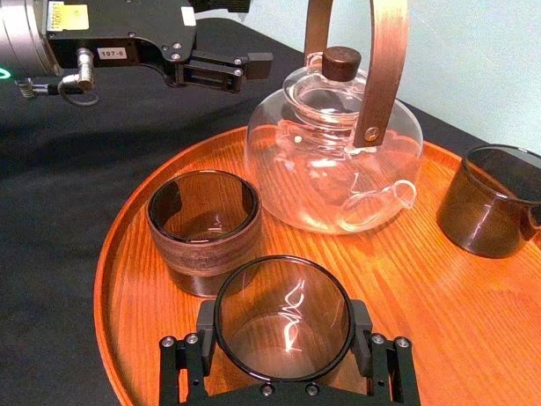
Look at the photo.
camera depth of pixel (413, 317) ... 8.7 in
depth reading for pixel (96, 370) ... 7.9 in
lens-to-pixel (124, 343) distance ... 8.1 in
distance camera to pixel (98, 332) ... 7.7 in
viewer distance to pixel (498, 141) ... 15.1 in
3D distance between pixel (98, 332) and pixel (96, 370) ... 1.0 in
